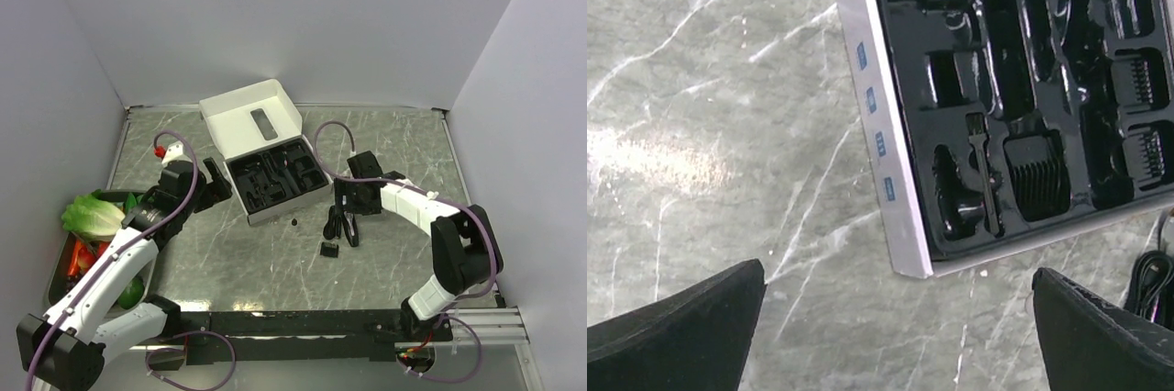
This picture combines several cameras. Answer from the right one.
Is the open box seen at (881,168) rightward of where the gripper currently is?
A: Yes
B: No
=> B
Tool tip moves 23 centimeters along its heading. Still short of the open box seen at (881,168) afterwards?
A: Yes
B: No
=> B
